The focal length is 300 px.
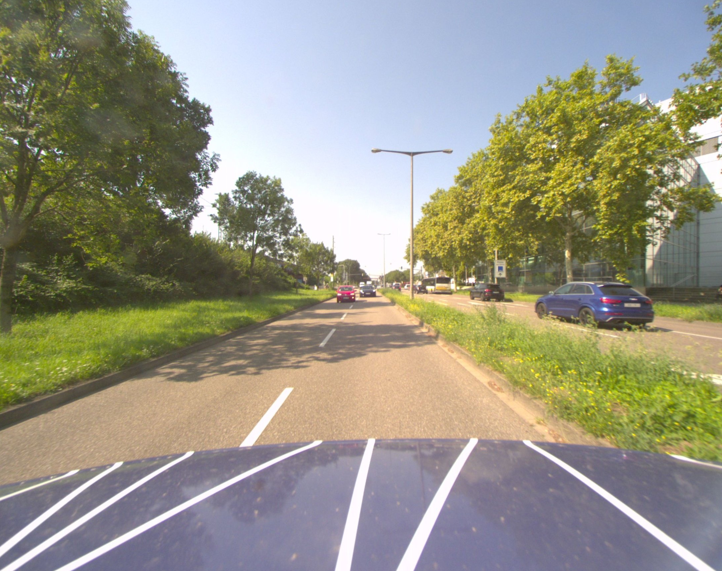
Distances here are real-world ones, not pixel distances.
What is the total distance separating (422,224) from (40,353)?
169ft

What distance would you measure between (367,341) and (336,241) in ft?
213

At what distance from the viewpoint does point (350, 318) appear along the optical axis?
14.4 meters

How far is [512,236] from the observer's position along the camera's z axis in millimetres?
28201

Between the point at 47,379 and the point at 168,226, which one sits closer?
the point at 47,379

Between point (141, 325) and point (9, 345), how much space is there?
353cm

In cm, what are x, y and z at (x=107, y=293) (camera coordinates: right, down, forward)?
(-1096, 36, 1355)

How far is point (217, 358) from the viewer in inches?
290

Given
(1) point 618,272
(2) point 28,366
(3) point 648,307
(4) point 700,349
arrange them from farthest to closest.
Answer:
(1) point 618,272
(3) point 648,307
(4) point 700,349
(2) point 28,366

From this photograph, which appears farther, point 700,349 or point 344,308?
point 344,308

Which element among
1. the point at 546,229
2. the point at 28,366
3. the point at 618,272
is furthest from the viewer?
the point at 546,229

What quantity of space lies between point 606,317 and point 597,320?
292mm

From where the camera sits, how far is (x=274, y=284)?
124ft

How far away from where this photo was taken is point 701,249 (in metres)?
37.9

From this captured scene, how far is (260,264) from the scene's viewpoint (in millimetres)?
30189

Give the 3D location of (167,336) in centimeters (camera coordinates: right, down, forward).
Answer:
(-516, 137, 831)

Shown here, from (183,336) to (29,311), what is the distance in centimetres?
610

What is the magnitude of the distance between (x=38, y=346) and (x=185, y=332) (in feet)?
9.95

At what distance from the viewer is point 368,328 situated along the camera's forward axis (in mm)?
11214

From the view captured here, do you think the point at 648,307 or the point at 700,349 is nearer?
the point at 700,349

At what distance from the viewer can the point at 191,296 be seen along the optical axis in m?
19.3

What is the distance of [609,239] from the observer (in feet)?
60.5

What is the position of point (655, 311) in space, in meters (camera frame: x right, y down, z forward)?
(8.08, 0.72, 7.98)
